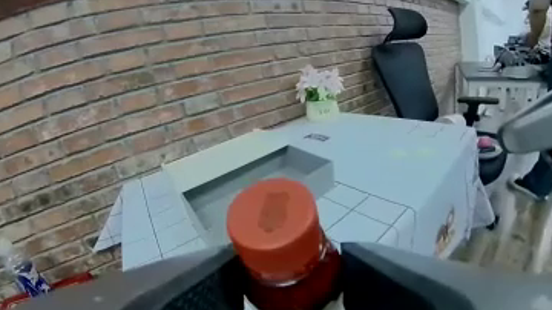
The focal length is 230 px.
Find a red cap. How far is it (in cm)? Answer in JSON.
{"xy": [273, 223], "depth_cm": 6.5}
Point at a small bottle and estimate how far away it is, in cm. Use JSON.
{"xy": [293, 267], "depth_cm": 6.4}
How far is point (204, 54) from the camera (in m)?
0.688
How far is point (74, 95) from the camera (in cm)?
48.8
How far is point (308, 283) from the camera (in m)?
0.073
